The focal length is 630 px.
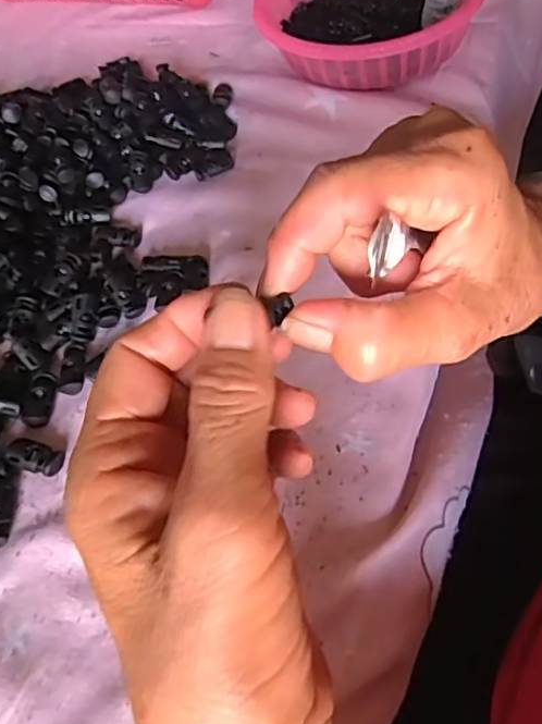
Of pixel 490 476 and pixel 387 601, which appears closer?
pixel 387 601

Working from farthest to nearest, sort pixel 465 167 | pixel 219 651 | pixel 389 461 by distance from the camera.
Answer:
pixel 389 461 → pixel 465 167 → pixel 219 651

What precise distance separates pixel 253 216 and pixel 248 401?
245mm

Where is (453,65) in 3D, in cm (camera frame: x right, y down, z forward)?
(13.4, -21.6, 42.6)

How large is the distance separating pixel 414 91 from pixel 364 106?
38mm

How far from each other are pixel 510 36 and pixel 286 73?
0.598 ft

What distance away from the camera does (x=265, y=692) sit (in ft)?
0.514

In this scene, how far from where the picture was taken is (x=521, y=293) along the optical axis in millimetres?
209

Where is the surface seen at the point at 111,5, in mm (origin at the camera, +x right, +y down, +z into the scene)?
(-149, -332, 554)

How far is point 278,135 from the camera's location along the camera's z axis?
0.426 meters

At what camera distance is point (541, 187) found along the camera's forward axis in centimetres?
24.7

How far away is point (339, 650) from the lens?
0.269 meters

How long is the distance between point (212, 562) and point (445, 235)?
114 millimetres

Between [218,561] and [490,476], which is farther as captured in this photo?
[490,476]

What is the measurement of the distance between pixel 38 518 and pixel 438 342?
0.218 m

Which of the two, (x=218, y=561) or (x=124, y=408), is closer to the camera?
(x=218, y=561)

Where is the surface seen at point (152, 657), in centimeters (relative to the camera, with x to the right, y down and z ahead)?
(-2.6, 6.6, 16.1)

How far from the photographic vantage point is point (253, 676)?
0.155 meters

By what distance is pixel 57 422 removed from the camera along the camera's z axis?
34.7 cm

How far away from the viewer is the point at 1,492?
32.6 cm

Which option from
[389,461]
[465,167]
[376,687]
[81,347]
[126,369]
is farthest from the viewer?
[81,347]

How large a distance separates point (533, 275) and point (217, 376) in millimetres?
113

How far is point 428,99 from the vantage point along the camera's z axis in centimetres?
41.2
